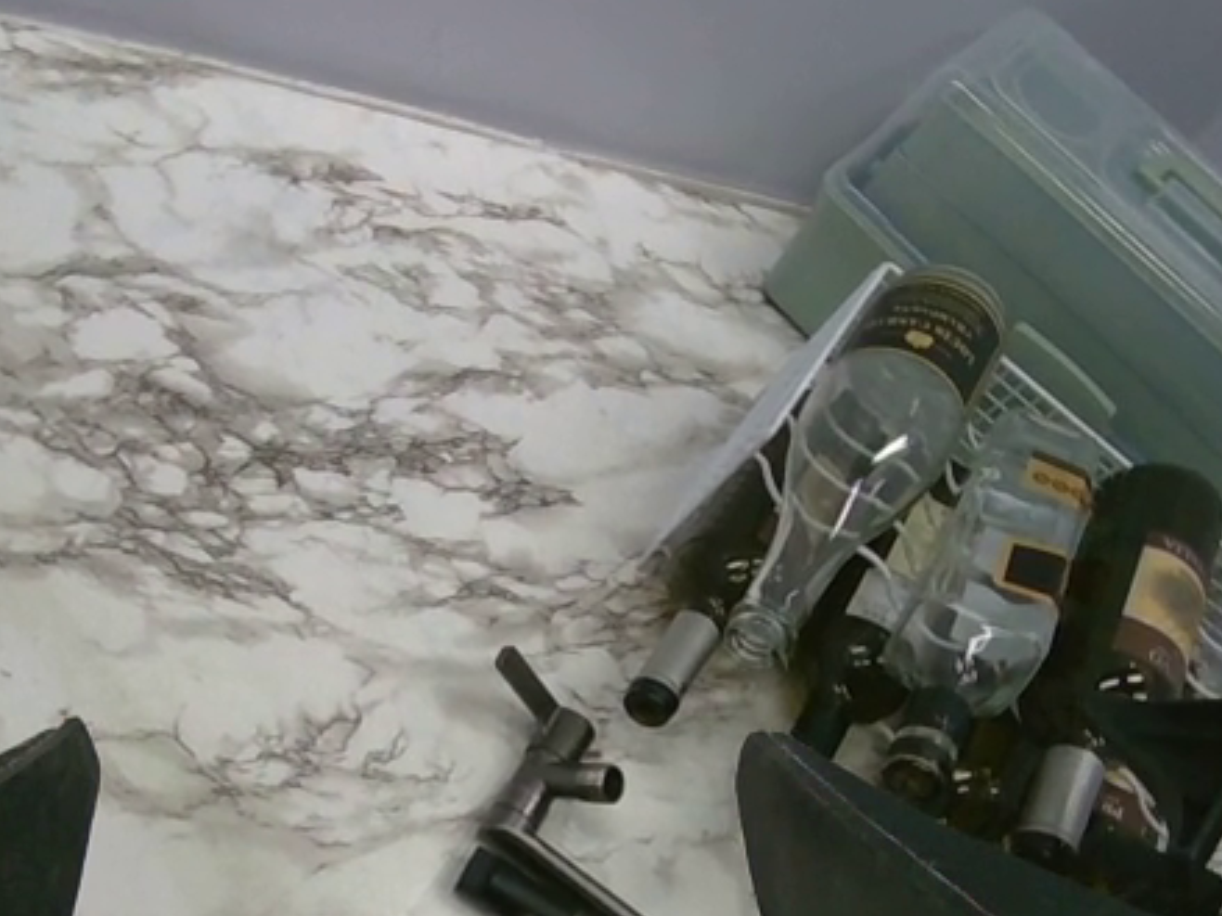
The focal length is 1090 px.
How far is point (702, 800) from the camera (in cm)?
62.8
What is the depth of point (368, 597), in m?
0.609
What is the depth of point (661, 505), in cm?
72.2
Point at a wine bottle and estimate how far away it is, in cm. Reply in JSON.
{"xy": [881, 424], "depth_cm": 56.1}
